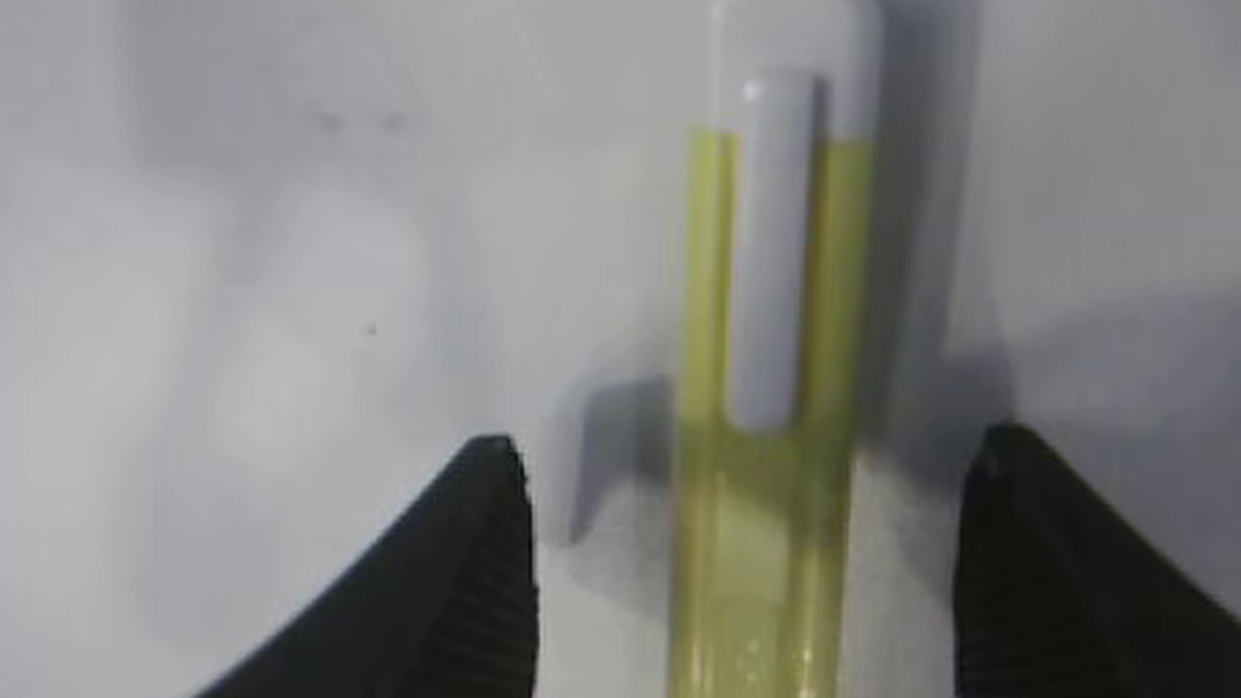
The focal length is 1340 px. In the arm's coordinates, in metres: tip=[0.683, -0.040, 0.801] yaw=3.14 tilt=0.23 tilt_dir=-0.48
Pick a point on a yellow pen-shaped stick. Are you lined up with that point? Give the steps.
Yellow pen-shaped stick: at (773, 492)
Spot straight below the gripper: (738, 470)
Error right in the picture ≈ 0.004 m
Error up in the picture ≈ 0.002 m
Picture right, in the arm's axes = (cos(yaw), sin(yaw)) = (cos(3.14), sin(3.14)) = (-1.000, 0.002)
Picture up, in the arm's axes = (-sin(yaw), cos(yaw)) = (-0.002, -1.000)
Move = error right × picture right + error up × picture up = 0.004 × (-1.000, 0.002) + 0.002 × (-0.002, -1.000) = (-0.004, -0.002) m
Goal = tip + move = (0.683, -0.040) + (-0.004, -0.002) = (0.679, -0.042) m
Length of the move = √((-0.004)² + (-0.002)²) = 0.004 m
Lined up (within 0.02 m)? 0.004 < 0.02, so yes
